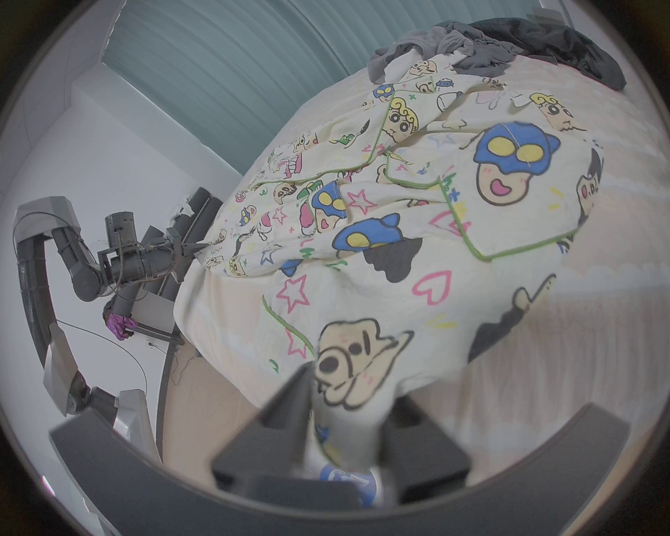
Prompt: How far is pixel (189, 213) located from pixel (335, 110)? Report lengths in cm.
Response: roughly 184.0 centimeters

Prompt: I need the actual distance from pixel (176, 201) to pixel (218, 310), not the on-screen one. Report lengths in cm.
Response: roughly 211.5 centimeters

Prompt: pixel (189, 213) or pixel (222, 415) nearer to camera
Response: pixel (222, 415)

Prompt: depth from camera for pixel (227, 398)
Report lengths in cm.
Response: roughly 73.3 centimeters

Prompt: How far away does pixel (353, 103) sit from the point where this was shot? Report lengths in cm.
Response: roughly 34.9 centimeters

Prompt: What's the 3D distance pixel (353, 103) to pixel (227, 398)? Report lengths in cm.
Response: roughly 130.9 centimeters

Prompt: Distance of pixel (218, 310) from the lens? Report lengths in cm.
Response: roughly 21.3 centimeters

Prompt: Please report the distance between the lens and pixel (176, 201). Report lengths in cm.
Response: roughly 145.8 centimeters

